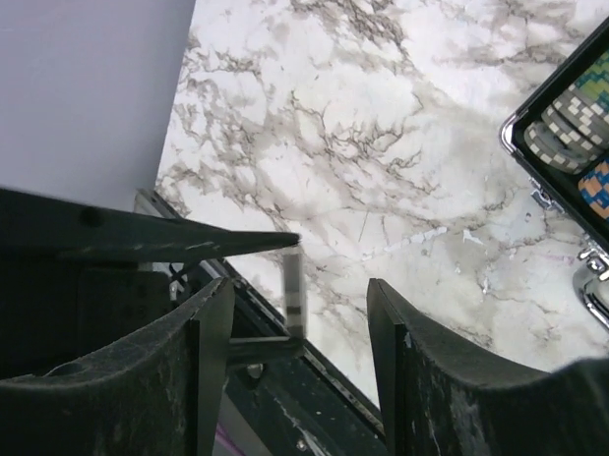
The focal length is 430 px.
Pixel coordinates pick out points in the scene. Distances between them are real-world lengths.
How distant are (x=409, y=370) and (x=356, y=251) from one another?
0.313 m

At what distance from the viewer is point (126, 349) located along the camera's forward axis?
0.281 feet

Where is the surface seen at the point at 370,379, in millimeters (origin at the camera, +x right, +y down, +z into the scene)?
(60, 137, 380)

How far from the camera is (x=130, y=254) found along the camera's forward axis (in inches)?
6.45

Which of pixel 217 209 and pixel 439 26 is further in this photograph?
pixel 217 209

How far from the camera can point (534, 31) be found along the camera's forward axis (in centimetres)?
28.0

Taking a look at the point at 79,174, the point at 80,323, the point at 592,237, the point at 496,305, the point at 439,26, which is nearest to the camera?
the point at 80,323

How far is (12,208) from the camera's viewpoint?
147mm

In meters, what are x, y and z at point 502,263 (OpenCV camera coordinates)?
(0.140, 0.025, 0.297)

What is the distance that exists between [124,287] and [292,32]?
0.348m

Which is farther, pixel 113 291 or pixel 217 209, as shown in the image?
pixel 217 209

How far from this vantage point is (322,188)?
16.52 inches

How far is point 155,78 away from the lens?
0.642 meters

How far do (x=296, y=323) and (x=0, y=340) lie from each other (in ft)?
0.344

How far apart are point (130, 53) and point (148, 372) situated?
0.633 metres

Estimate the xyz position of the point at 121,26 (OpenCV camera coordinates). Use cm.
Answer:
(-24.6, -27.3, 58.1)

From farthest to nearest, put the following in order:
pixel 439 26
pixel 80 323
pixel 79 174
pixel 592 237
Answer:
pixel 79 174 > pixel 439 26 > pixel 592 237 > pixel 80 323

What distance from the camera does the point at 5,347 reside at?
152 millimetres

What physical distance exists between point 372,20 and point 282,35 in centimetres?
12.0

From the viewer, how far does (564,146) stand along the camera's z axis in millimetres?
233

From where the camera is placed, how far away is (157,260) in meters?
0.169

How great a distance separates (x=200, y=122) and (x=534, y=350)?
0.476 meters

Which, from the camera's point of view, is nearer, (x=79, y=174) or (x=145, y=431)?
(x=145, y=431)
